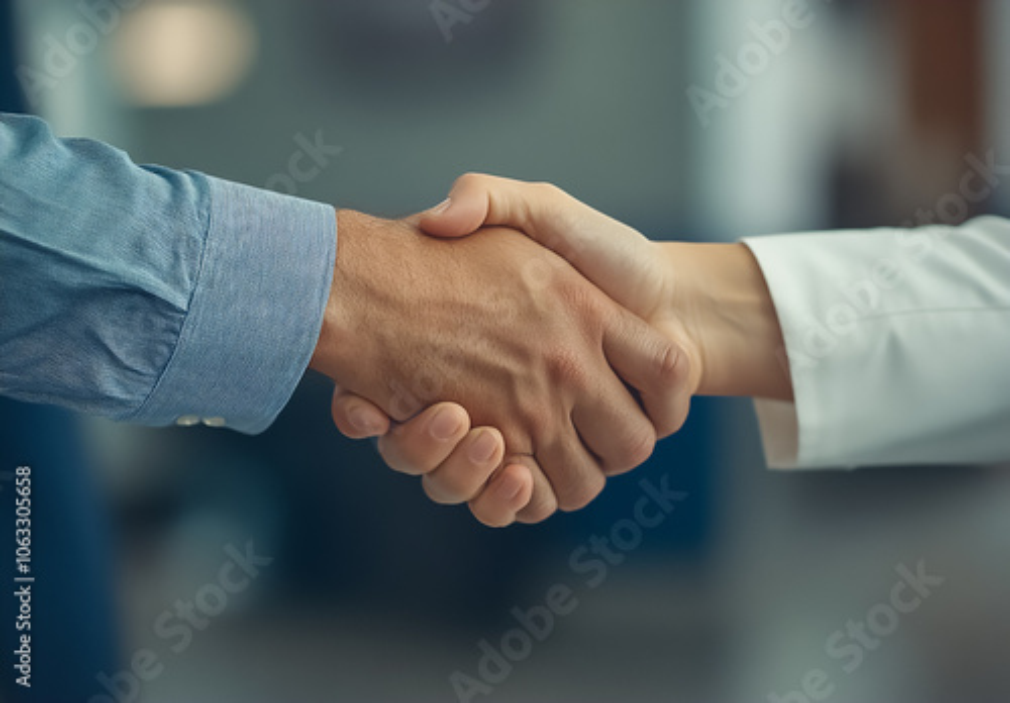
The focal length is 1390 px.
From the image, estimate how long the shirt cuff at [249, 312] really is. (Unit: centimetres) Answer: It's about 9.2 cm long.
